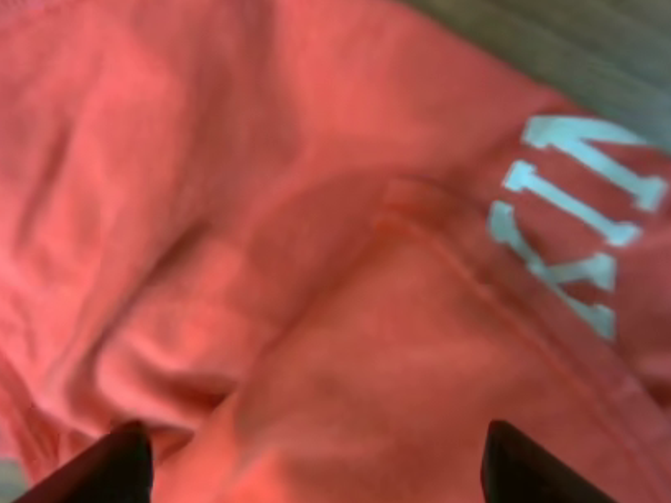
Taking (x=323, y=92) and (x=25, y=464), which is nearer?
(x=323, y=92)

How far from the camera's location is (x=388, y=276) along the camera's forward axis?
0.502ft

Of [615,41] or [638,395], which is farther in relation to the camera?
[638,395]

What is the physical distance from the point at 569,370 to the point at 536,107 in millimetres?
82

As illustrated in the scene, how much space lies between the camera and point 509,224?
0.15m

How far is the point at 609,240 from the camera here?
15.5 centimetres

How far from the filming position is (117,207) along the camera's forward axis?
14.3 cm

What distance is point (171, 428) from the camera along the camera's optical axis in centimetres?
17.8

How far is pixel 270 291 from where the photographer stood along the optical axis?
157mm

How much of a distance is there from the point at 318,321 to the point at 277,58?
74 millimetres

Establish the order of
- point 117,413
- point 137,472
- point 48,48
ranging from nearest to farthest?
point 137,472 → point 48,48 → point 117,413

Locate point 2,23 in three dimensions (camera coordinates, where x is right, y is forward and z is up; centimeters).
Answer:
(-7.8, 12.3, 5.4)

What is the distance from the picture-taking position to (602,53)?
0.434 ft

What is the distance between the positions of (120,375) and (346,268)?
7.9 cm

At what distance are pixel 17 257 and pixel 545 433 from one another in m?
0.17

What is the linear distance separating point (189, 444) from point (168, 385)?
23mm

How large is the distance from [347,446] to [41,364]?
0.329ft

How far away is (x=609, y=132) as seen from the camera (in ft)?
0.46

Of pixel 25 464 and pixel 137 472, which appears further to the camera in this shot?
pixel 25 464

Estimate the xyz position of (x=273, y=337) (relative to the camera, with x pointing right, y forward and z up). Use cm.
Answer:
(-1.9, 16.3, -2.6)

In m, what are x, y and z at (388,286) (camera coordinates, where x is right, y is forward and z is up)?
(0.015, 0.154, -0.010)

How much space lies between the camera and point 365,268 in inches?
6.05

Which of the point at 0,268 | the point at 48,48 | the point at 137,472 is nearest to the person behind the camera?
the point at 137,472
